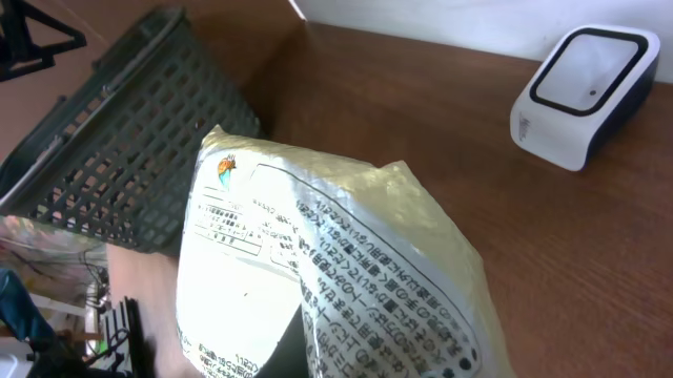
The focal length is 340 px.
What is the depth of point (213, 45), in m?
0.842
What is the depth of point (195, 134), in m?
0.603
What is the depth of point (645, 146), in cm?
34.9
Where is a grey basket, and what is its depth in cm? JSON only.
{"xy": [97, 172], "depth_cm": 53.0}
